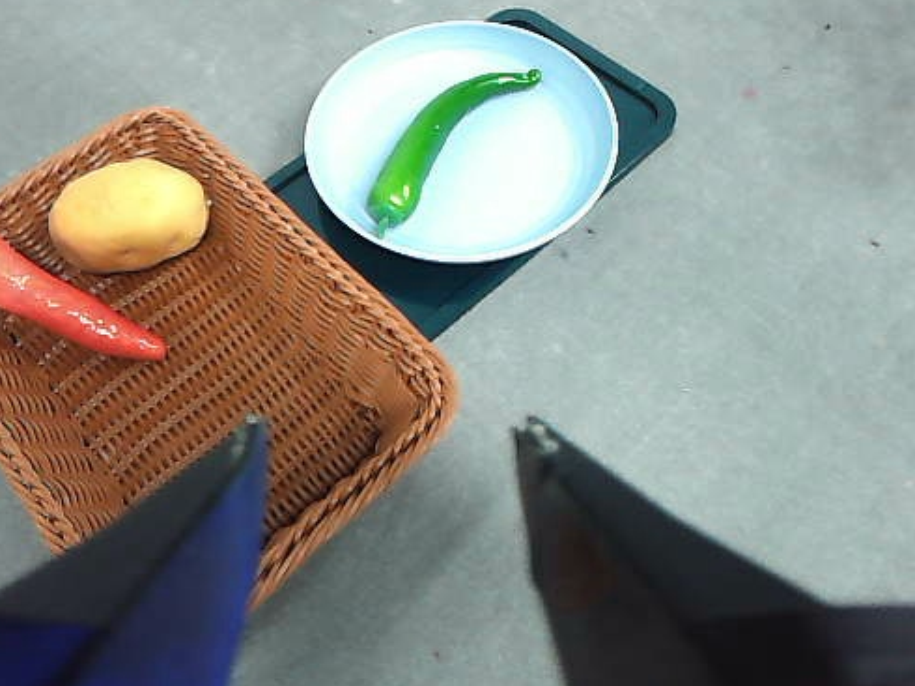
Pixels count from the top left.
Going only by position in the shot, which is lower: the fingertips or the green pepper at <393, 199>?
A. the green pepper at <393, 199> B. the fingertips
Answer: B
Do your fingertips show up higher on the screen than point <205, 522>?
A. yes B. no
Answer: A
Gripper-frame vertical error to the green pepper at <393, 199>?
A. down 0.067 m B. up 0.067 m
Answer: A
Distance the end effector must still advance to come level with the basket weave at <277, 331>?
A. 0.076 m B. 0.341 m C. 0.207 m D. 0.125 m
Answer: B
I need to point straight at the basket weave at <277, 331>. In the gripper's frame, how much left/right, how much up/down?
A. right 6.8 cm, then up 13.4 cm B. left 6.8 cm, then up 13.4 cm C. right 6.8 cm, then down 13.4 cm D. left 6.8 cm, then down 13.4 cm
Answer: D
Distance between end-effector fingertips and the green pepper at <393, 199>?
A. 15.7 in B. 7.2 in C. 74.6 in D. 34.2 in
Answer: A
